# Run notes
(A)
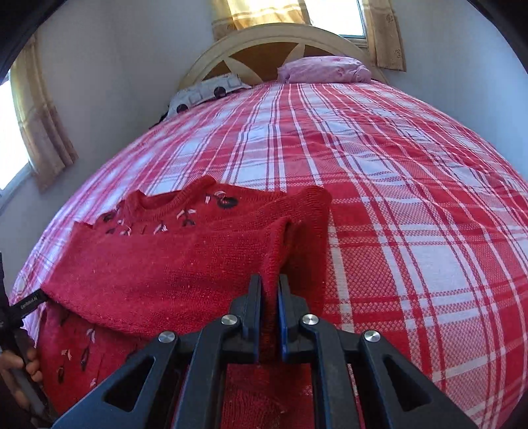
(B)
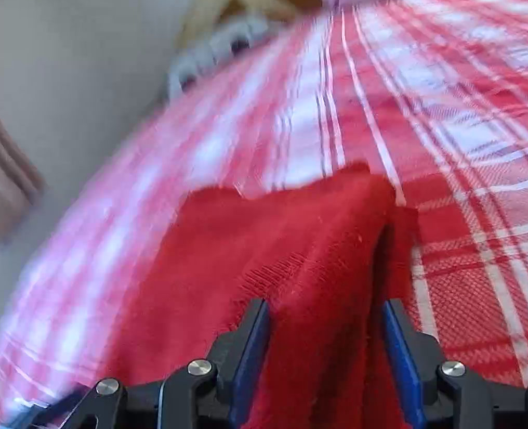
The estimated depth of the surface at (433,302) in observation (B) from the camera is 14.4 centimetres.
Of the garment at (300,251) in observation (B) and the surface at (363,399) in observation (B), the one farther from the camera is the garment at (300,251) in observation (B).
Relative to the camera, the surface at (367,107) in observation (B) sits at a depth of 34.5 centimetres.
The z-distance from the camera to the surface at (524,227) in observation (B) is 13.9 centimetres.
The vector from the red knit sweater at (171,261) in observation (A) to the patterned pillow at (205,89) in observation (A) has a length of 137.0 centimetres.
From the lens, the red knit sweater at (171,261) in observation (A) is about 15.1 centimetres away.
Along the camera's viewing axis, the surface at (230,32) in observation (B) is 132.5 centimetres out.
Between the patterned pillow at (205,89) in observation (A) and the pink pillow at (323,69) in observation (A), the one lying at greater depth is the patterned pillow.
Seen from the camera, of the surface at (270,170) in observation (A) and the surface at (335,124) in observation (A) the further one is the surface at (335,124) in observation (A).
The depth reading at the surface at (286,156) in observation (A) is 28.4 centimetres.
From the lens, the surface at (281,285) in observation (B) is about 14.3 centimetres away.
